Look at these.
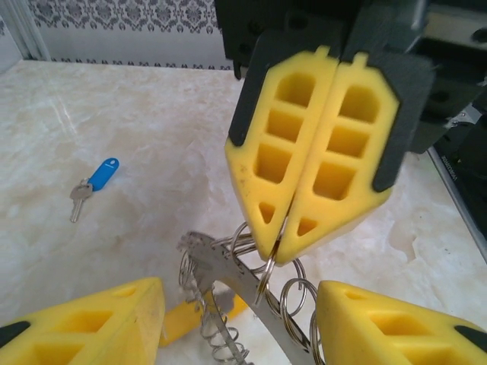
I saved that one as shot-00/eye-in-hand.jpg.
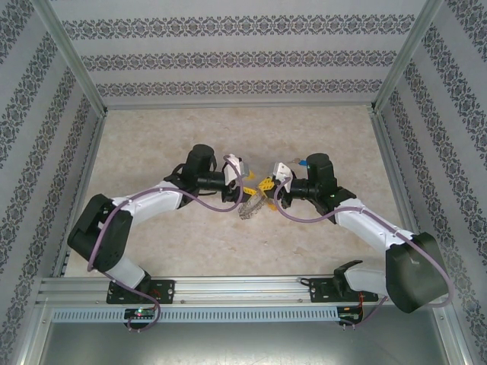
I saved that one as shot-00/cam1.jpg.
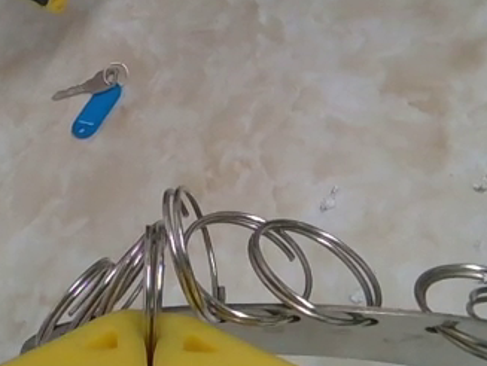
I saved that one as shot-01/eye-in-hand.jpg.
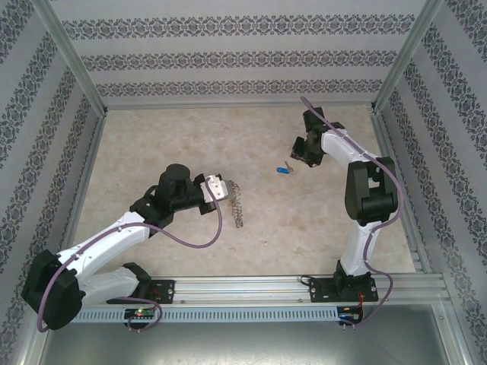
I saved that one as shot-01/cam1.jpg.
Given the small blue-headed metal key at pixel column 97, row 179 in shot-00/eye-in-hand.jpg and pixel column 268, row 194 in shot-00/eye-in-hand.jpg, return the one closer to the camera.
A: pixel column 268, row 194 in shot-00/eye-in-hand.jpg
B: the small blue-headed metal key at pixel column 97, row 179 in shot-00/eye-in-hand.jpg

A

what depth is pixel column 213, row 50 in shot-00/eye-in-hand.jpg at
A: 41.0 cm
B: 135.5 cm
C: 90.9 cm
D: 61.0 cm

D

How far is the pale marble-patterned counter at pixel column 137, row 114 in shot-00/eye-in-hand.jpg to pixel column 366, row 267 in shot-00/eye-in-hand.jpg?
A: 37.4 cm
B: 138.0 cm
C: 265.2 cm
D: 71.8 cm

A

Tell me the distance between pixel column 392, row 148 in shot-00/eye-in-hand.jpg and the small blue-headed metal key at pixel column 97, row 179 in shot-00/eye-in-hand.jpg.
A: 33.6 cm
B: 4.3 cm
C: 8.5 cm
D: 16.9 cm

A

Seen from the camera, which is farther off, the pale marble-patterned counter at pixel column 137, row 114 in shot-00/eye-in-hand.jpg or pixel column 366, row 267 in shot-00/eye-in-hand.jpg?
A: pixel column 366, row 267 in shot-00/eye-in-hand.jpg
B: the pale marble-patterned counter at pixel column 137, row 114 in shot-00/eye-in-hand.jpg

B

